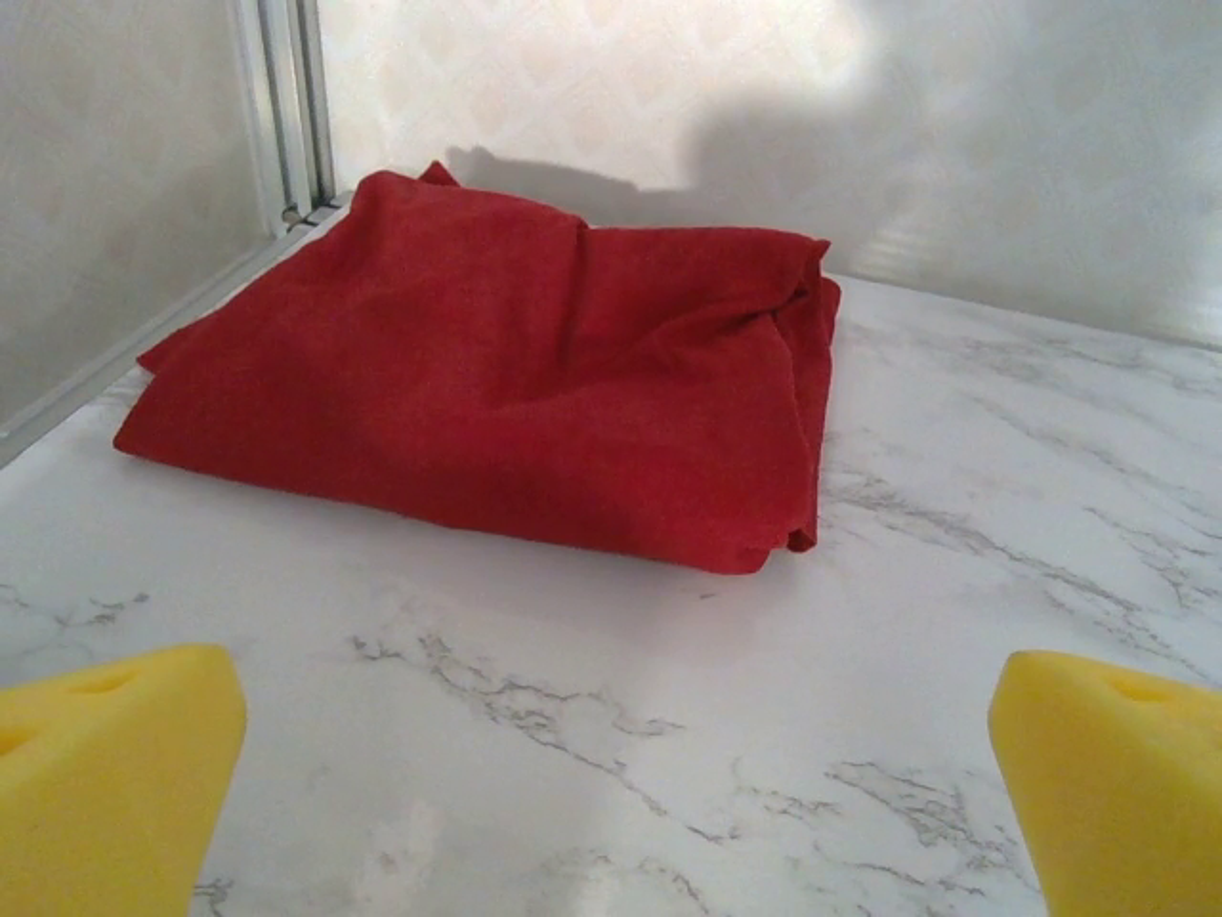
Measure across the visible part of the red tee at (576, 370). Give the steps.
Physical size ≈ 24.2 cm
Edges: (227, 302), (825, 419)
Apparent size = √((825 − 227)² + (419 − 302)²) = 609 px
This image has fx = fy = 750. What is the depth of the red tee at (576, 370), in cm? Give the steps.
Depth = focal length × physical size / apparent size = 750 × 24.2 / 609 = 29.8 cm
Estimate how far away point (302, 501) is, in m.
0.255
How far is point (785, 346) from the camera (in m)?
0.293
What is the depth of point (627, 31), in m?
0.411
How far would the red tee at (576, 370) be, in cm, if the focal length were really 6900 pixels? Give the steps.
Depth = focal length × physical size / apparent size = 6900 × 24.2 / 609 = 274.2 cm
